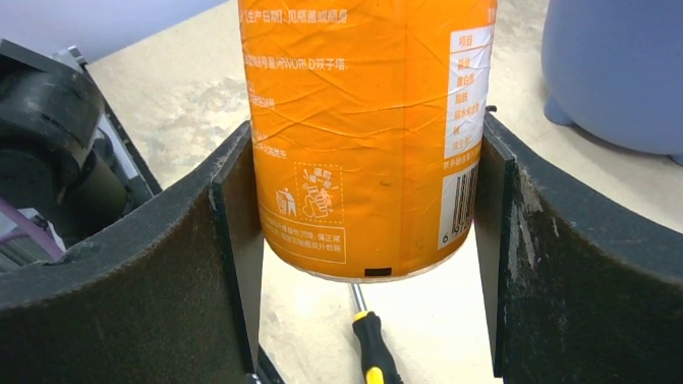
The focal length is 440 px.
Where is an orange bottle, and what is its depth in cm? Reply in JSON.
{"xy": [368, 48], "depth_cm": 8.5}
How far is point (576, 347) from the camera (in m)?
0.07
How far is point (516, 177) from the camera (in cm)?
9.2
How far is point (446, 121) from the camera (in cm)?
9.7
